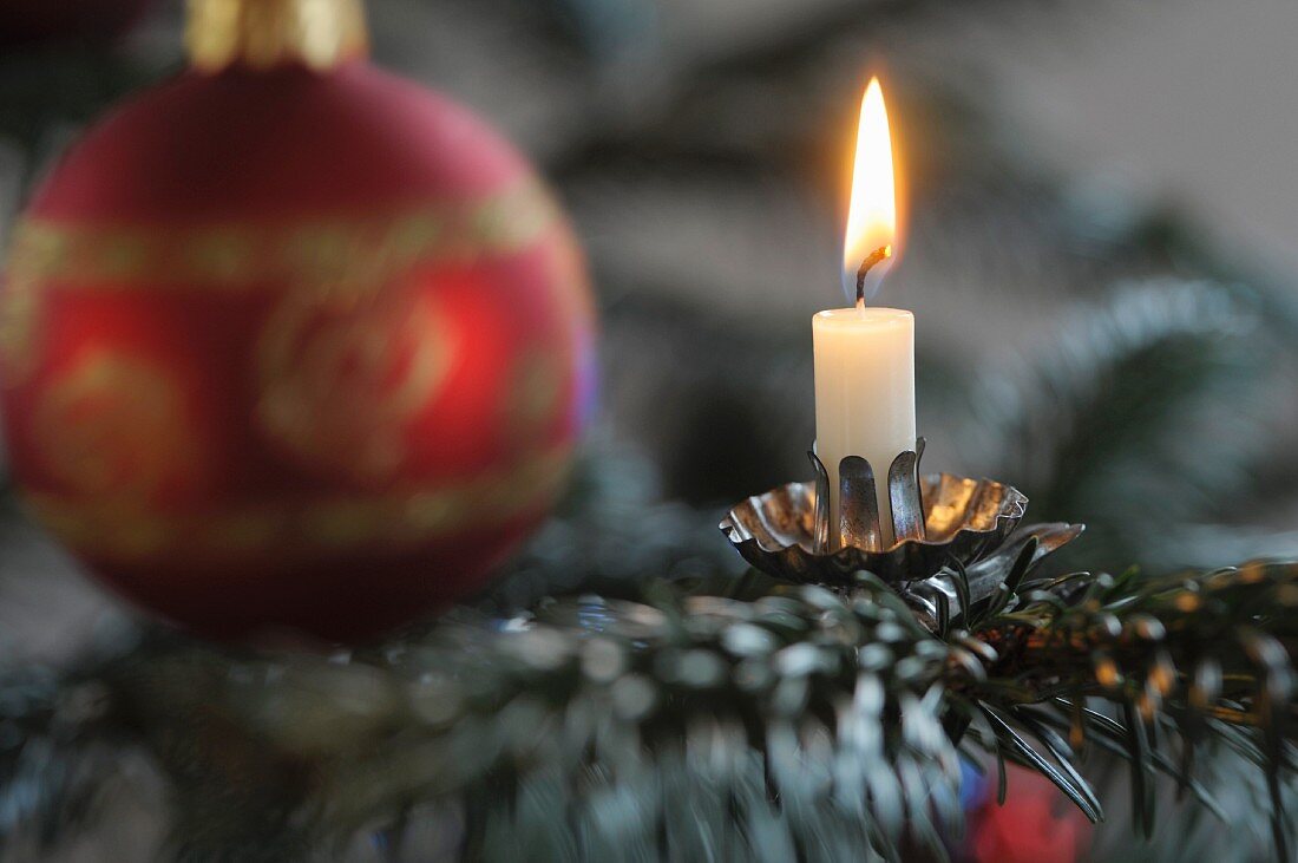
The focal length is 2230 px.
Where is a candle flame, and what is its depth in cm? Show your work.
Location: (871, 195)
Endpoints: (866, 296), (877, 78)
Apparent size = sqrt((877 - 866)^2 + (296 - 78)^2) = 218 px
Real size ≈ 2.9 cm
Distance = focal length * real size / apparent size = 2230 * 2.9 / 218 = 29.7 cm
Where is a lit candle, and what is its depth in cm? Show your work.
Location: (866, 332)
Endpoints: (873, 79), (885, 547)
Apparent size = sqrt((885 - 873)^2 + (547 - 79)^2) = 468 px
Real size ≈ 5.8 cm
Distance = focal length * real size / apparent size = 2230 * 5.8 / 468 = 27.6 cm
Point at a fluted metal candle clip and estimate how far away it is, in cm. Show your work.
Location: (858, 524)
Endpoints: (726, 533), (1079, 527)
Apparent size = sqrt((1079 - 726)^2 + (533 - 527)^2) = 353 px
Real size ≈ 4.2 cm
Distance = focal length * real size / apparent size = 2230 * 4.2 / 353 = 26.5 cm
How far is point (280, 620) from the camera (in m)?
0.31
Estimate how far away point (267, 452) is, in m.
0.29
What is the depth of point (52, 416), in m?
0.30
